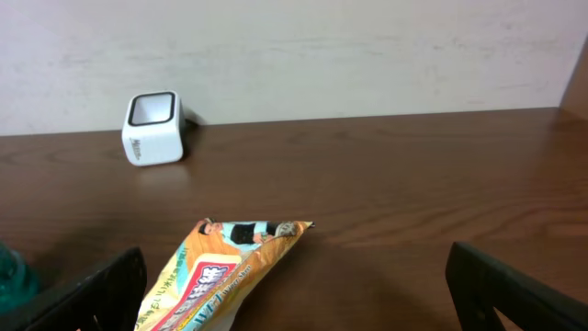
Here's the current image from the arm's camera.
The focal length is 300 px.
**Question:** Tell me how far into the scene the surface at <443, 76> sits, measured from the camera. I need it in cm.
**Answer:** Approximately 56.5 cm

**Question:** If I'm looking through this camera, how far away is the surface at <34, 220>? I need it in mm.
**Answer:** Approximately 385 mm

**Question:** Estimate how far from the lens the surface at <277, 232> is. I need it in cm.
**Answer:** Approximately 24.5 cm

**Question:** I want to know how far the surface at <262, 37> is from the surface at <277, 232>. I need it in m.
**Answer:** Approximately 0.398 m

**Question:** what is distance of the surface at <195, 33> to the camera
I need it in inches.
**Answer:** Approximately 20.5 in

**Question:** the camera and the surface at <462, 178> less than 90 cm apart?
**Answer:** Yes

